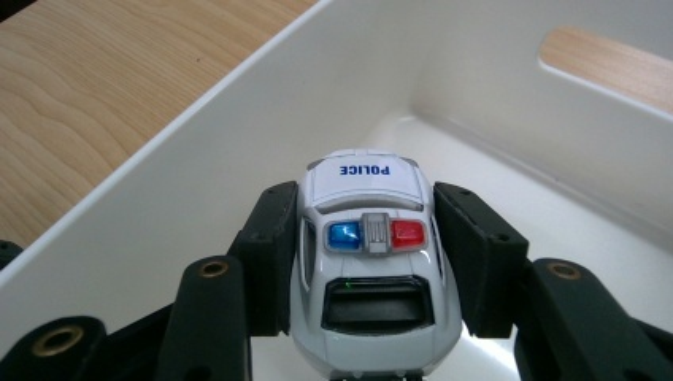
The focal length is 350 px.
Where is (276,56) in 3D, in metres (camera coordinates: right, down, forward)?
(-0.019, -0.045, 0.114)

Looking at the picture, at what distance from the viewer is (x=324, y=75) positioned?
137 mm

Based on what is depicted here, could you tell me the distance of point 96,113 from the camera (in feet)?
0.75

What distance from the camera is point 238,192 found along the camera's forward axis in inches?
5.21

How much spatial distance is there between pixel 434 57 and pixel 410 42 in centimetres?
1.8

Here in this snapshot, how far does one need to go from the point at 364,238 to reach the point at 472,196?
1.37 inches

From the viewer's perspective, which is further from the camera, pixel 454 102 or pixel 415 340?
pixel 454 102

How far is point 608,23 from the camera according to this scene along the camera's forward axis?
0.411 feet

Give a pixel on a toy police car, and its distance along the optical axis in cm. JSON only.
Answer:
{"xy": [365, 262], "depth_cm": 8.1}

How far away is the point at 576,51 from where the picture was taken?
0.737 feet

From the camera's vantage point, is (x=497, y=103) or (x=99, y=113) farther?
(x=99, y=113)

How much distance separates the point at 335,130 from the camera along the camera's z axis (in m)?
0.17

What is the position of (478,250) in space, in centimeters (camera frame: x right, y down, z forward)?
(3.2, 1.3, 7.6)

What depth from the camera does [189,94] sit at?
230 mm

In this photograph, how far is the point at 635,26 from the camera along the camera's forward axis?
121 millimetres

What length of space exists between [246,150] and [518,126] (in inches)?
5.35

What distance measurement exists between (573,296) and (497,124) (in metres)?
0.14

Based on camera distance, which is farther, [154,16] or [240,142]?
[154,16]
